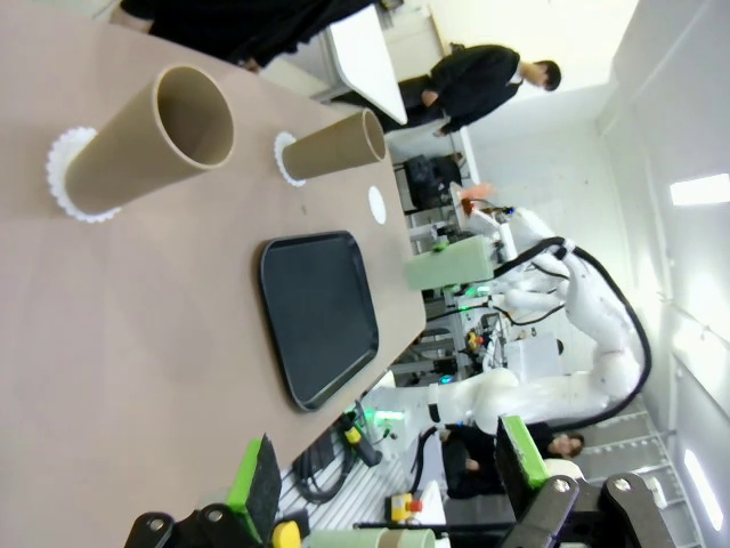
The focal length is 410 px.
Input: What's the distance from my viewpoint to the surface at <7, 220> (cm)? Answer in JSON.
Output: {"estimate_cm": 24.8}
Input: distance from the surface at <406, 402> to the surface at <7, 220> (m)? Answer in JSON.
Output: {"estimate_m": 1.012}
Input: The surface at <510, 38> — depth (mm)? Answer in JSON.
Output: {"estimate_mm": 4152}
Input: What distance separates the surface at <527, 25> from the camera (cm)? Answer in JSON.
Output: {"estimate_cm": 404.6}
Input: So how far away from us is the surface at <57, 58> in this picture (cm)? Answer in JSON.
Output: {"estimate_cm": 29.1}
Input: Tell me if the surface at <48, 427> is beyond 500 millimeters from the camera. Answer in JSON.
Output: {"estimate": false}
